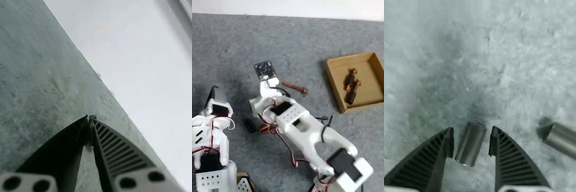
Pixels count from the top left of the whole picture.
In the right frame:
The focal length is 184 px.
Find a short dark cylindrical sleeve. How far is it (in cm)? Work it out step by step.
Pixel: (470, 144)
Edge pixels: (463, 164), (477, 124)
Size in pixels = √((477 - 463)² + (164 - 124)²) = 42 px
Actual size ≈ 3.4 cm
Distance from the camera = focal length × actual size / size in pixels = 184 × 3.4 / 42 = 14.9 cm
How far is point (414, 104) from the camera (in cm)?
18.2
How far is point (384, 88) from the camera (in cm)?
19.2
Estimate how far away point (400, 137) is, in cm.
17.6
